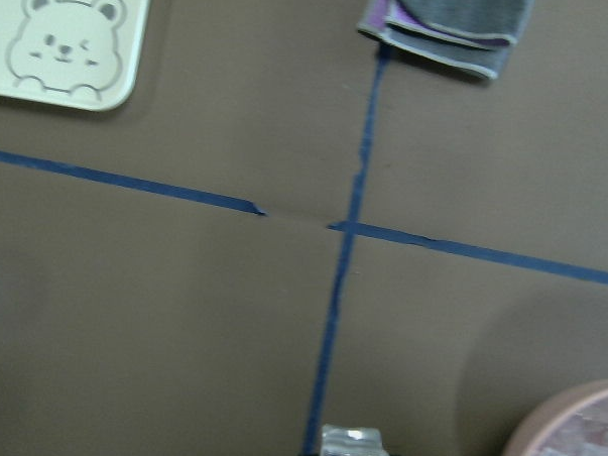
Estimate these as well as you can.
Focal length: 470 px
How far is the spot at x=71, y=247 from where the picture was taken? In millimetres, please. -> 425 millimetres
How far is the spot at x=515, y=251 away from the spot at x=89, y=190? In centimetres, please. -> 37 centimetres
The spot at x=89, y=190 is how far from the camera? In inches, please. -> 17 inches
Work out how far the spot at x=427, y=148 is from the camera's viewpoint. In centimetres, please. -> 39 centimetres
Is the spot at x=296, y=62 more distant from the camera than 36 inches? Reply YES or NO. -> NO
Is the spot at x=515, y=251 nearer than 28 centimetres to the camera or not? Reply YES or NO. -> NO
